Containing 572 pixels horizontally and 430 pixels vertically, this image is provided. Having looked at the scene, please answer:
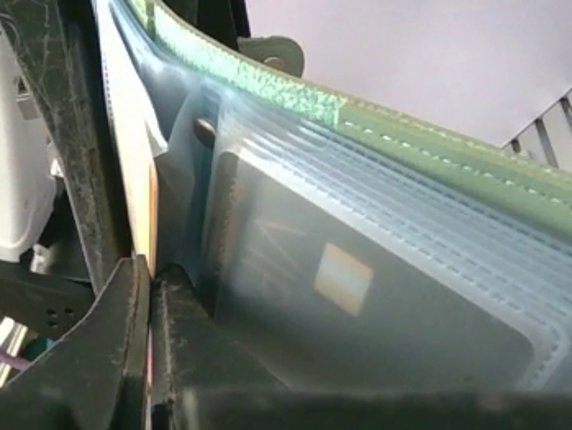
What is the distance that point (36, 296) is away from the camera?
1.381 feet

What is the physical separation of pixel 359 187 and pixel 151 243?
4.9 cm

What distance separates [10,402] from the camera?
1.34 inches

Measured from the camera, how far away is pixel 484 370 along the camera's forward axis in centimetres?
10.5

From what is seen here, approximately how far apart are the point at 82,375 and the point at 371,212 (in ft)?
0.16

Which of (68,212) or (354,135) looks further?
(68,212)

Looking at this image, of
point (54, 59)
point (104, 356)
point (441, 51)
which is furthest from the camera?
point (441, 51)

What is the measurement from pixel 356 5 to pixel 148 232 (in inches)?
21.78

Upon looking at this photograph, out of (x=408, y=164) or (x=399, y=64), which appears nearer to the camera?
(x=408, y=164)

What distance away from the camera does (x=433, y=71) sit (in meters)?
0.69

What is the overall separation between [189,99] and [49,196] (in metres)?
0.32

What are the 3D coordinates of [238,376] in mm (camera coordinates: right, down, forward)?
(-6, 19, 86)

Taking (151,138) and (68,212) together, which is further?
(68,212)

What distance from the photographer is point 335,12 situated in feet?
2.15

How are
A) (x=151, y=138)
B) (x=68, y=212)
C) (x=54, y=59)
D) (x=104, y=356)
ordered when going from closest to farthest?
(x=104, y=356), (x=151, y=138), (x=54, y=59), (x=68, y=212)

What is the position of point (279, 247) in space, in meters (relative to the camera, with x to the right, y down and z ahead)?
(-0.002, 0.005, 0.119)

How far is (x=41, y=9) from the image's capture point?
0.543ft

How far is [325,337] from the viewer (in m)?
0.12

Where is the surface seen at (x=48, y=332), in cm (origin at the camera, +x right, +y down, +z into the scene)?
(-15.4, 7.6, 44.4)

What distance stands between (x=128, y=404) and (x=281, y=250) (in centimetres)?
4.9

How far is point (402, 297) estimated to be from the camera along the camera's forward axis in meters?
0.11

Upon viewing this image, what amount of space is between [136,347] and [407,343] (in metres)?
0.04

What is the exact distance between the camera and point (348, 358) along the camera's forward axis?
0.395ft
